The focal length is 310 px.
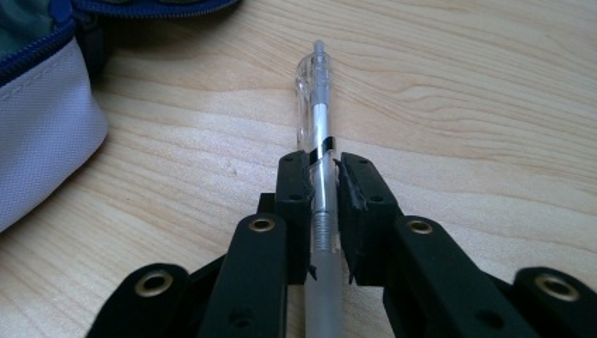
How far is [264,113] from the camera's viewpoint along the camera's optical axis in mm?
135

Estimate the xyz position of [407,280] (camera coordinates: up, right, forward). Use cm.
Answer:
(-2.3, 2.2, 6.2)

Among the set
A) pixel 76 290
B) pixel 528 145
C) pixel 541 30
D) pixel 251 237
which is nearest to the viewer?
pixel 251 237

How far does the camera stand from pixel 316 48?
151 mm

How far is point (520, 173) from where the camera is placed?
0.127 meters

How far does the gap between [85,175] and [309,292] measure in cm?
9.7

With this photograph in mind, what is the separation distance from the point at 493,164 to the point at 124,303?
0.138 m

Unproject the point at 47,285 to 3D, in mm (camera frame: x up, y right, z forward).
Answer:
(-38, -82, 99)

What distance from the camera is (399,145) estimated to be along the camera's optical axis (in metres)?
0.131

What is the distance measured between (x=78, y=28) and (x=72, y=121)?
0.038 metres

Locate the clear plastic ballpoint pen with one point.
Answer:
(321, 133)

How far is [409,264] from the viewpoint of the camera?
6.2 cm

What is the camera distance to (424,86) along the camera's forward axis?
0.147 m

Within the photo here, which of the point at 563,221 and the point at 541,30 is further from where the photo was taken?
the point at 541,30

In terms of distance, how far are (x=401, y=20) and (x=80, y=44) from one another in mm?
155

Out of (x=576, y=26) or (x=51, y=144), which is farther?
(x=576, y=26)

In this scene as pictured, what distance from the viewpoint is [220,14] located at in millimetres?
164

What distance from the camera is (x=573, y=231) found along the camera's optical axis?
0.116 meters
